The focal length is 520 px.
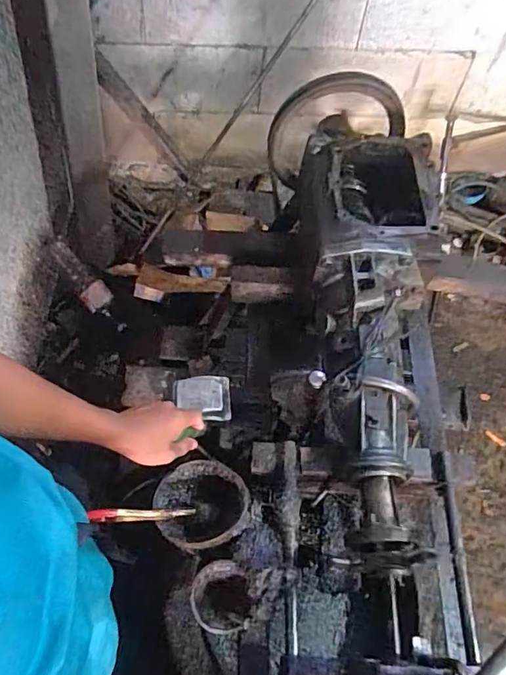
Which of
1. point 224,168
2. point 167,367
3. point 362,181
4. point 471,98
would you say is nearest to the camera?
point 362,181

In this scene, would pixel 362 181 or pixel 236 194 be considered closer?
pixel 362 181

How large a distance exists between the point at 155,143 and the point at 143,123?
71 millimetres

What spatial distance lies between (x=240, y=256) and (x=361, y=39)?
3.184 ft

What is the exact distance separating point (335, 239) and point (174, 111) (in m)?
1.226

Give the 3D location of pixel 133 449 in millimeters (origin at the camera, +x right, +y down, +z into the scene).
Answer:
(-147, 139, 605)

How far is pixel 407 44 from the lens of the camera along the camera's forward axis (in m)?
1.589

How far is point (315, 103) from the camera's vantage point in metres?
0.953

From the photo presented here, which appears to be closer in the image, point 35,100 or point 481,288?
point 481,288

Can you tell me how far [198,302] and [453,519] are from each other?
99.5 cm

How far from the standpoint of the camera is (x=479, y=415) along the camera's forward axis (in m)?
1.519

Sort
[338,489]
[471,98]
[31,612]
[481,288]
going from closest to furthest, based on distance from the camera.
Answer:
[31,612] → [338,489] → [481,288] → [471,98]

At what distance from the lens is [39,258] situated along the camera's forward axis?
1562mm

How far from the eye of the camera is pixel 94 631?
44.0cm

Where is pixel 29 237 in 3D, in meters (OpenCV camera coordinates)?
(-0.646, -0.278, 1.465)

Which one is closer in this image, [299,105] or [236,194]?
[299,105]

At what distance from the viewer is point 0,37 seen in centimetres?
125.9

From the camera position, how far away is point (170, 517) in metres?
0.653

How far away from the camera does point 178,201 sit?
1.929 m

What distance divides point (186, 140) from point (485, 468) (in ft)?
4.594

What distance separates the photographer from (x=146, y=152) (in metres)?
1.843

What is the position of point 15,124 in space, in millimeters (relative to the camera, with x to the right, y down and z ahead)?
(-617, -540, 1348)

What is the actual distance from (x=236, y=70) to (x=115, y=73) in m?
0.372
